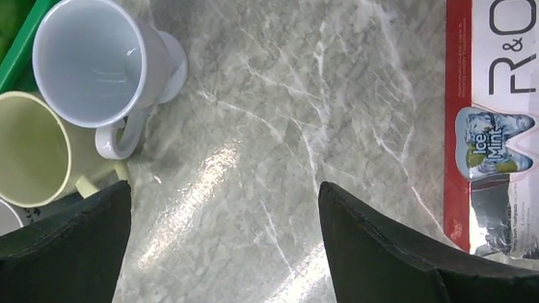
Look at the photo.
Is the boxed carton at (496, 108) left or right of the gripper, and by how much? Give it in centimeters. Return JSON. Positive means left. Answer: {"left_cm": -17}
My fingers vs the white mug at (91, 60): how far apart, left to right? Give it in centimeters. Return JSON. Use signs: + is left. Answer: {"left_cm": 10}
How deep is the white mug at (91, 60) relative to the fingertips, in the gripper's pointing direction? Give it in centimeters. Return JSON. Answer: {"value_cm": 14}
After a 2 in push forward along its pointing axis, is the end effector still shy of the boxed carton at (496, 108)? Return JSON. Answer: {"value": true}
